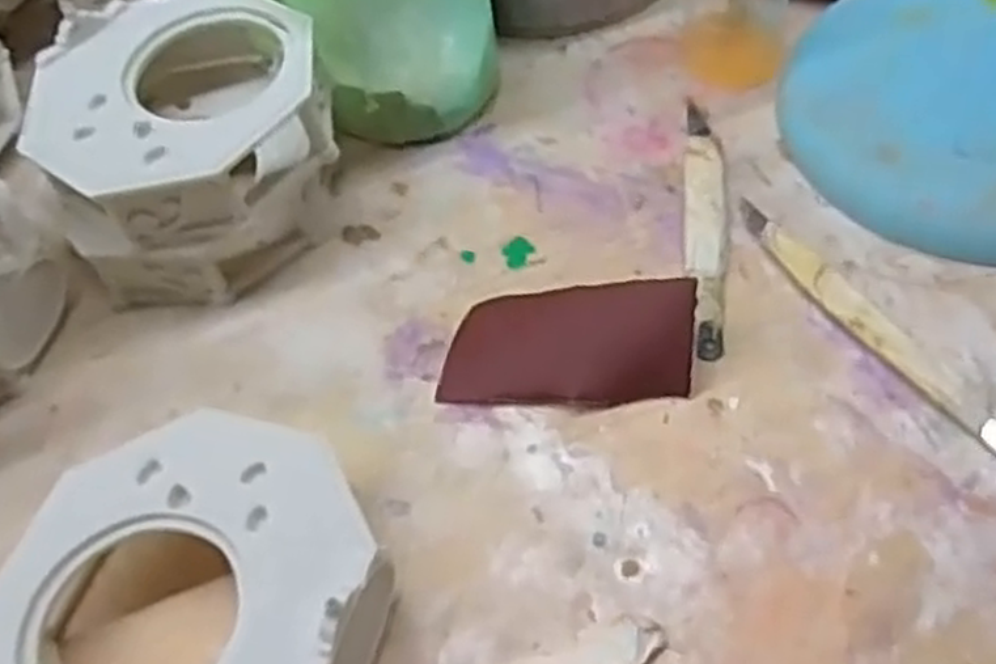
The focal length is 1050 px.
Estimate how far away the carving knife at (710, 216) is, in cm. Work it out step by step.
Opposite edges: (703, 111), (703, 362)
Physical span parallel to the image plane ≈ 10.5 cm
Span in pixels = 362 - 111 = 251 px
Distance = focal length × physical span / span in pixels = 1050 × 10.5 / 251 = 43.9 cm
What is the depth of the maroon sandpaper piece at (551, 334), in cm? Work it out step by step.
Opposite edges: (445, 358), (694, 339)
Physical span parallel to the image plane ≈ 9.6 cm
Span in pixels = √((694 - 445)² + (358 - 339)²) = 250 px
Distance = focal length × physical span / span in pixels = 1050 × 9.6 / 250 = 40.3 cm
